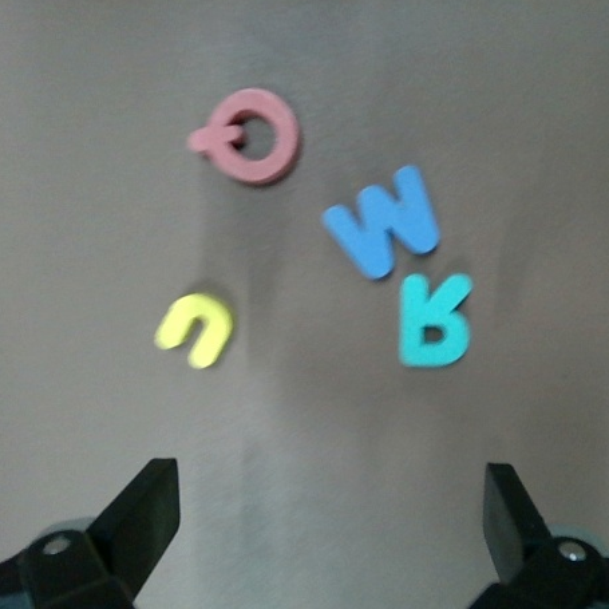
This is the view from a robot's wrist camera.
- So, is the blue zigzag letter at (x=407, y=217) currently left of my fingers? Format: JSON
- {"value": false}
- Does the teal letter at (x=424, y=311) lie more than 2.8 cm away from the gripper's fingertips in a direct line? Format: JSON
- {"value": true}
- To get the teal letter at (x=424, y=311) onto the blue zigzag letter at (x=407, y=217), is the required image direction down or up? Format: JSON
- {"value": "up"}
